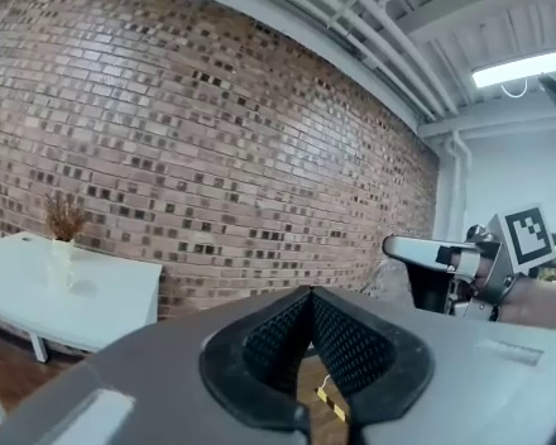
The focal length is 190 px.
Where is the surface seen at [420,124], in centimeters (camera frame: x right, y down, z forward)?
(177.1, -121.0, 179.3)

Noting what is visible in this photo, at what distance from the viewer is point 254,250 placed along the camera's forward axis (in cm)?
112.9

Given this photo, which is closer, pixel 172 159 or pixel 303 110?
pixel 172 159

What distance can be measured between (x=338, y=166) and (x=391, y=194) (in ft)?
2.438

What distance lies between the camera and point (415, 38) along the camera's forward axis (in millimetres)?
829

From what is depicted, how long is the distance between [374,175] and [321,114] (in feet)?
2.361

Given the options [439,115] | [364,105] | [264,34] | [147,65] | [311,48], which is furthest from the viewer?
[439,115]

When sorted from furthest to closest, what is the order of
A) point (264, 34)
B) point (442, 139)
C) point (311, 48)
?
point (442, 139)
point (311, 48)
point (264, 34)

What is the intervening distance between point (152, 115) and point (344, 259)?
156.1 cm

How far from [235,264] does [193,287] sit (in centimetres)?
25.9

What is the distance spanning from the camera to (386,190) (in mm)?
1589

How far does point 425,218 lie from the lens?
6.644 feet

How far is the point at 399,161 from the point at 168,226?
2.059 metres

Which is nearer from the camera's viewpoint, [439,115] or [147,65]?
[147,65]

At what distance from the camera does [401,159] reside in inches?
65.67

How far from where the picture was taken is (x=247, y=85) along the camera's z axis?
3.151 ft

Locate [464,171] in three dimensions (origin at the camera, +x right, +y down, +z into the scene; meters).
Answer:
(2.326, -0.584, 1.665)

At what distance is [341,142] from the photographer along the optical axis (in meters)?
1.299

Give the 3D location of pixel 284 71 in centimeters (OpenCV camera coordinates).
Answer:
(1.7, -99.7, 103.7)

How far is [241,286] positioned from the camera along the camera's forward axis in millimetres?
1122

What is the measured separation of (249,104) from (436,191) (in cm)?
272.4

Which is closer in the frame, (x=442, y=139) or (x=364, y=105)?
(x=364, y=105)

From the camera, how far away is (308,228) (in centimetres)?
126.5
